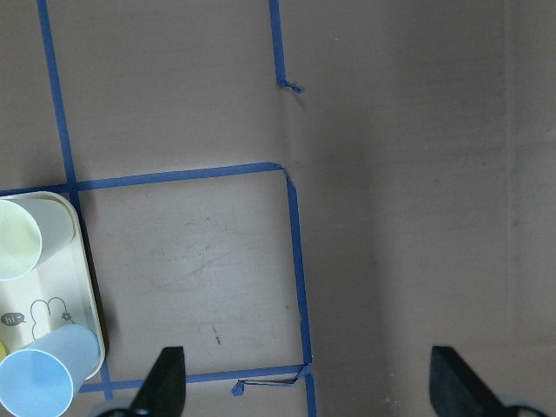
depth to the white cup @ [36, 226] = 37 centimetres
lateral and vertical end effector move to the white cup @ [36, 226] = 24 centimetres to the left; 2 centimetres up
